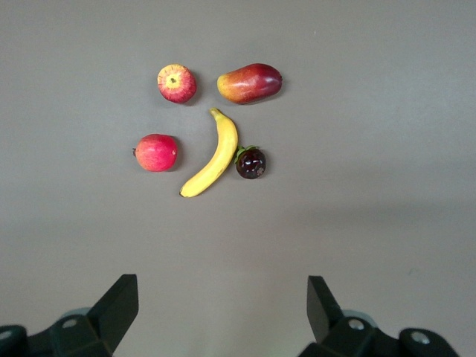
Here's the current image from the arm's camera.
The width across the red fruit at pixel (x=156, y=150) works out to 8.2 centimetres.
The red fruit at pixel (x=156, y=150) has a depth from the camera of 54.2 centimetres.
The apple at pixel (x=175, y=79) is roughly 7.2 centimetres across.
